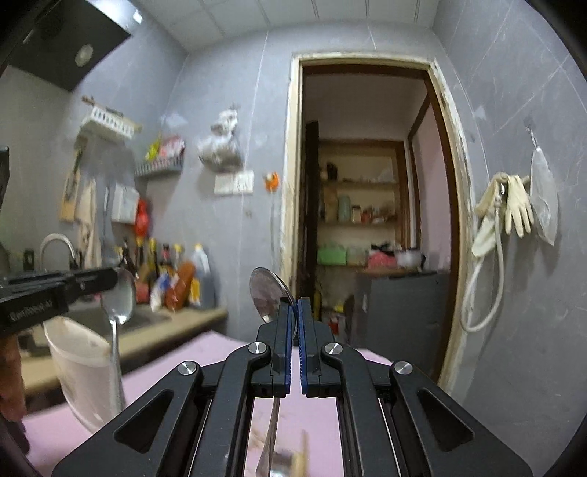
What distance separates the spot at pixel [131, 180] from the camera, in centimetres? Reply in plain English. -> The spot at pixel [131, 180] lies at roughly 88.3cm from the camera.
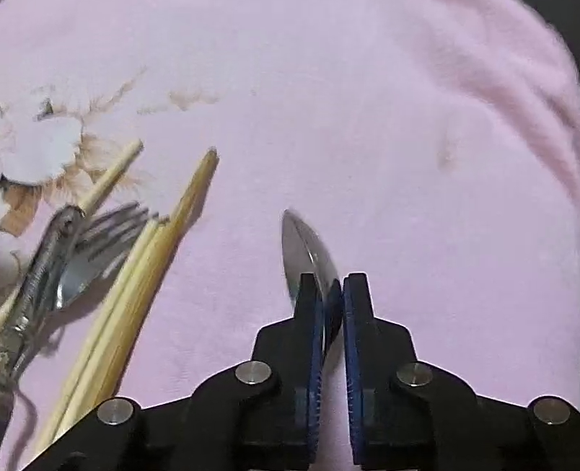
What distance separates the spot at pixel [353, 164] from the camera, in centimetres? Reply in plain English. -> The spot at pixel [353, 164] lies at roughly 19.0cm from the camera.
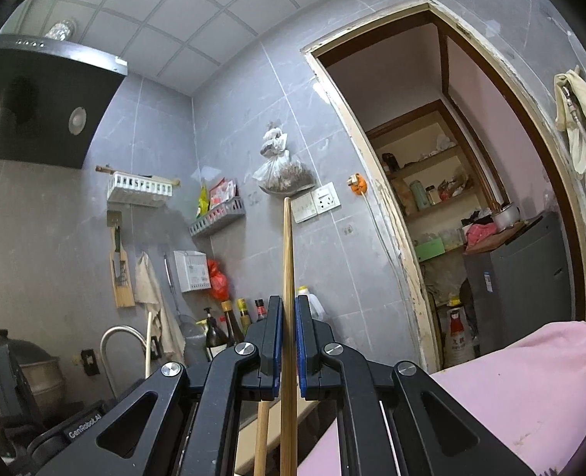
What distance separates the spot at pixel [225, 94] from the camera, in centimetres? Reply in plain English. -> The spot at pixel [225, 94] lies at roughly 110.0cm from the camera.
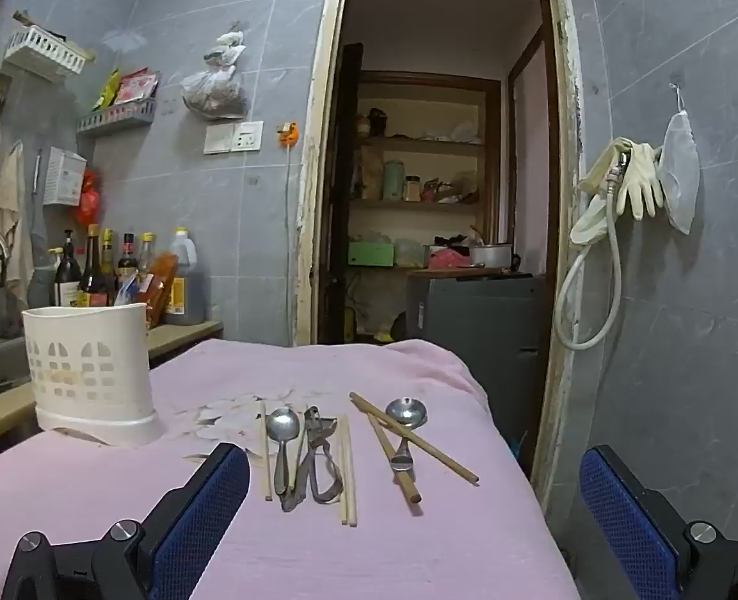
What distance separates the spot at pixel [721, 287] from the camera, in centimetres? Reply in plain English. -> The spot at pixel [721, 287] lies at roughly 50.6cm from the camera.
